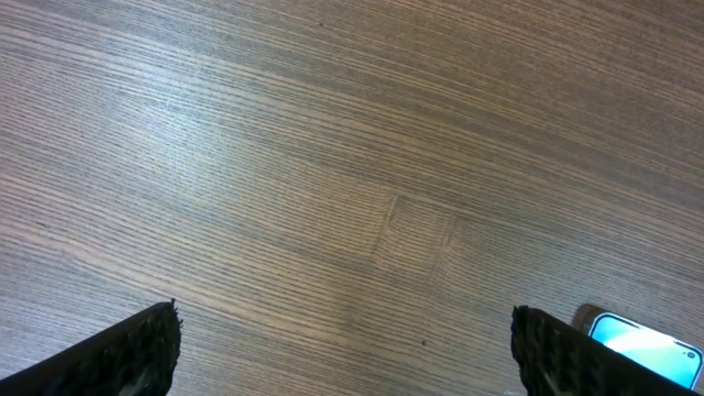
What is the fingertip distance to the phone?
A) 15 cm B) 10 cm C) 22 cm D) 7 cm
C) 22 cm
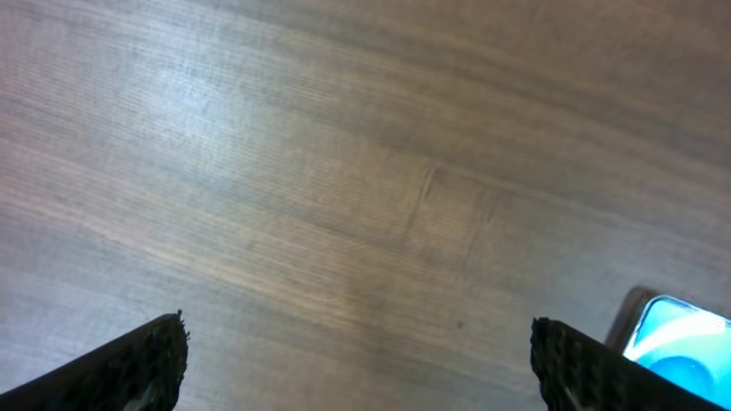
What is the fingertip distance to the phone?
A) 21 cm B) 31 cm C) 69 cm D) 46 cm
A) 21 cm
